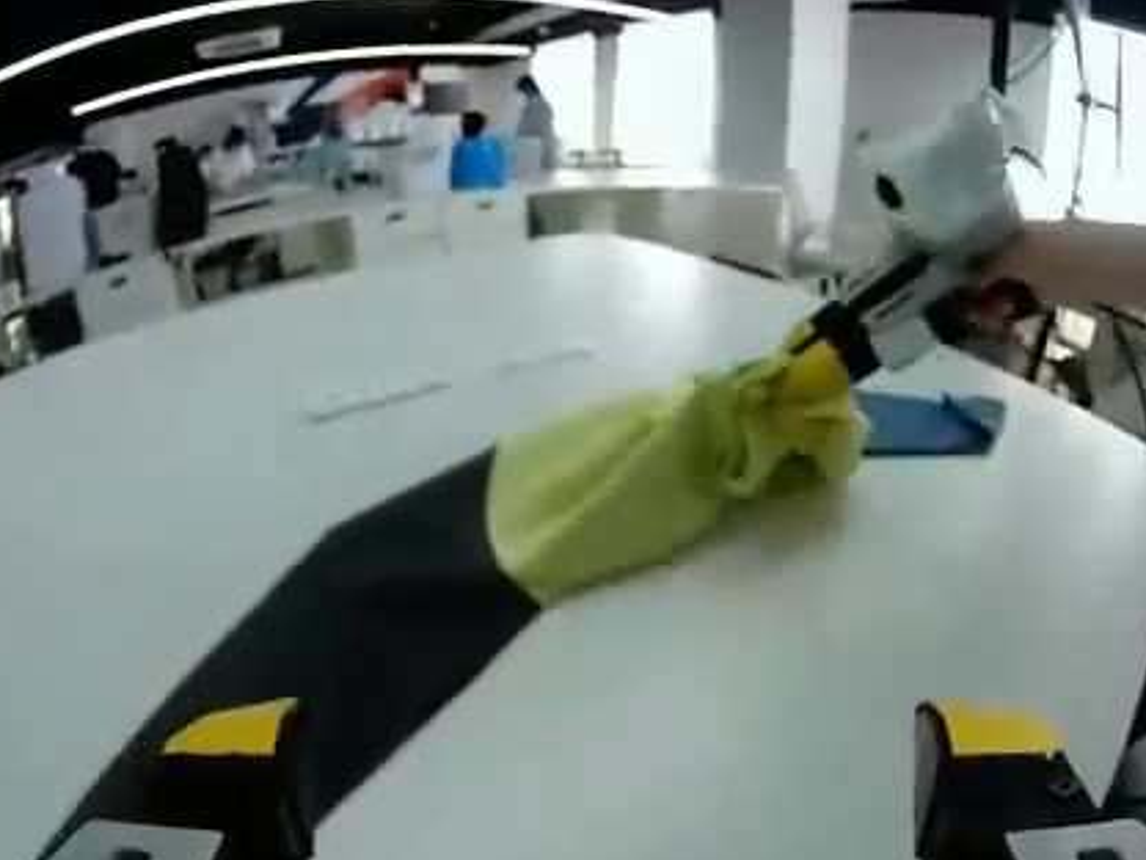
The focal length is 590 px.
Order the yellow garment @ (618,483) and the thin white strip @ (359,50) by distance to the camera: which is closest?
yellow garment

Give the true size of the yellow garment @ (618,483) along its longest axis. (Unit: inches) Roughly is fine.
9

